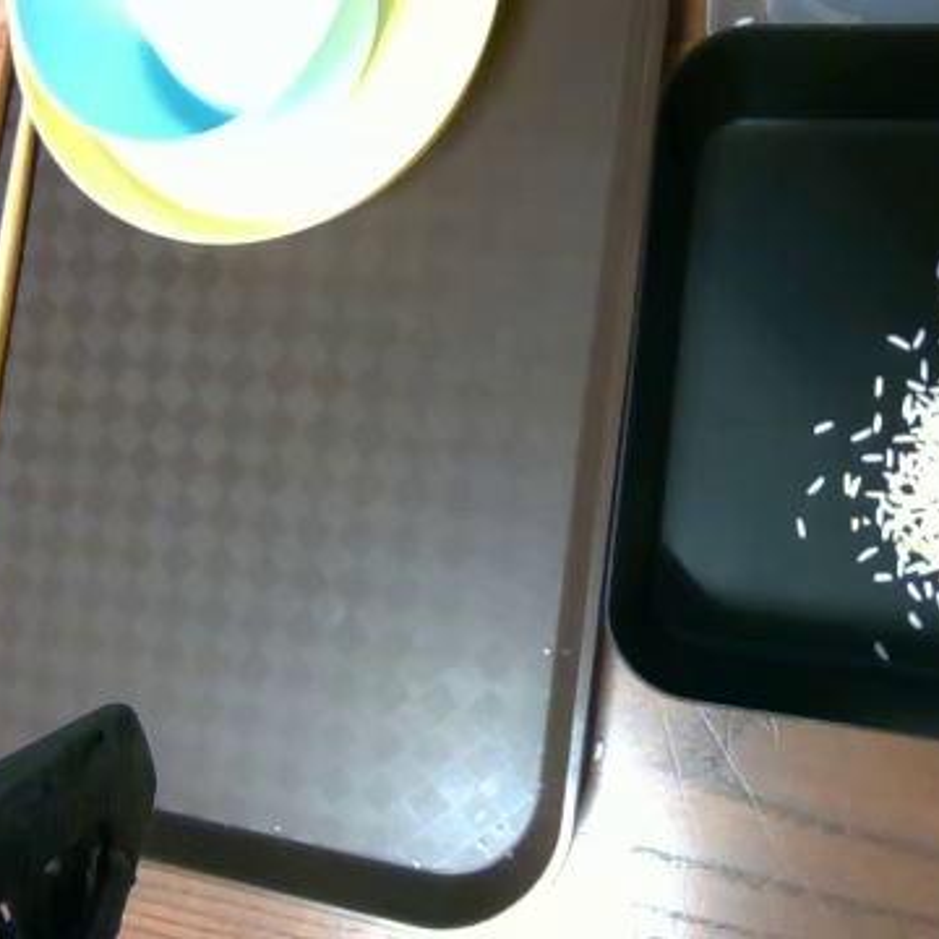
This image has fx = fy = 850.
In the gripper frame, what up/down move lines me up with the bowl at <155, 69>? 7.6 cm up.
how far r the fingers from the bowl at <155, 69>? 30.8 cm.
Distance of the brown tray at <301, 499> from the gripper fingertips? 22.5 cm.
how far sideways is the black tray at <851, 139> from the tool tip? 9.2 cm to the right.
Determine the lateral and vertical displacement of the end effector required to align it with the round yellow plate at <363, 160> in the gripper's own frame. 6.6 cm to the left; 4.6 cm up.
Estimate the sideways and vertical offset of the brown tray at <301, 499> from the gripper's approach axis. 9.0 cm to the left; 6.4 cm down.
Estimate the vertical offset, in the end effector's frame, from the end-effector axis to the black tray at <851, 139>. 5.5 cm up.
